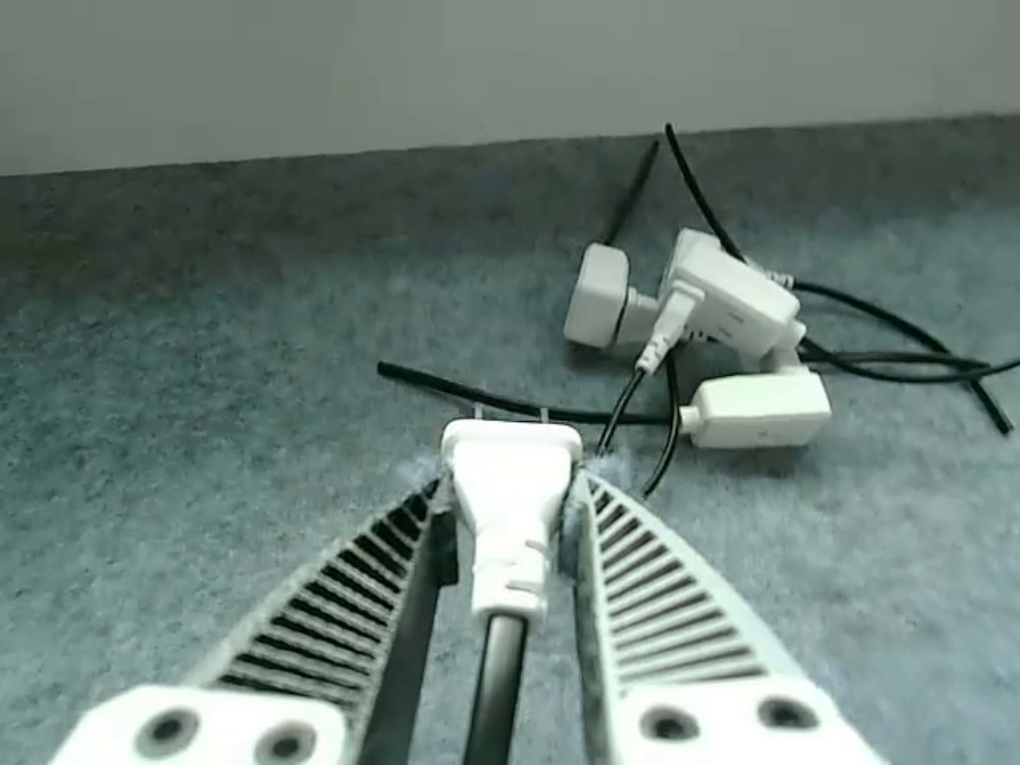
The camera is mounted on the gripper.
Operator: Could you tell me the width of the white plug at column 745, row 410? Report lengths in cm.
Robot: Maybe 2.9 cm.
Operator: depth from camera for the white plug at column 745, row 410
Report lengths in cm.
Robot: That's 27.6 cm.
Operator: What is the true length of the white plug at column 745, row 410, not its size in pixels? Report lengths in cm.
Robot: About 5.4 cm, I think.
